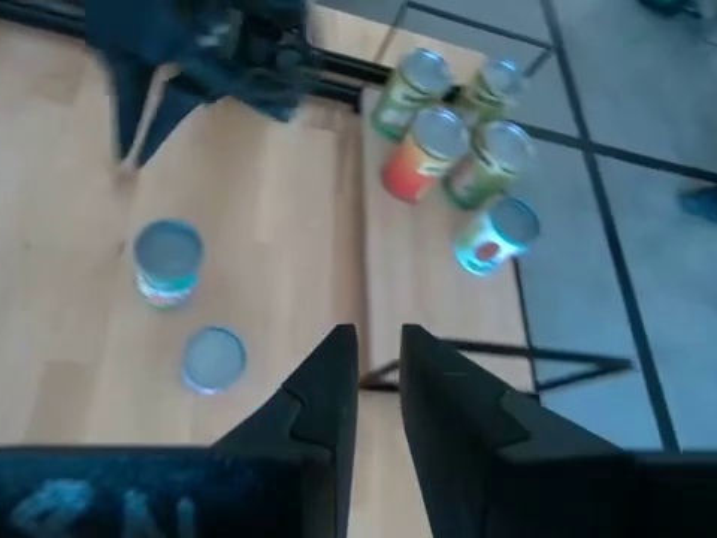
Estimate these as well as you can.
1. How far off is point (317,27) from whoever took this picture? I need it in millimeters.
Around 751 millimeters.
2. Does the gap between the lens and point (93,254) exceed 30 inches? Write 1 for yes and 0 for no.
0
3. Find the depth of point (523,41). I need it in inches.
Point (523,41) sits about 101 inches away.
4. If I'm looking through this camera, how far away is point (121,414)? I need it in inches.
Maybe 18 inches.
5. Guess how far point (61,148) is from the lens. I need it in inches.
Roughly 21 inches from the viewpoint.
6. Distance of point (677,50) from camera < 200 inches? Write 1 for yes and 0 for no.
1
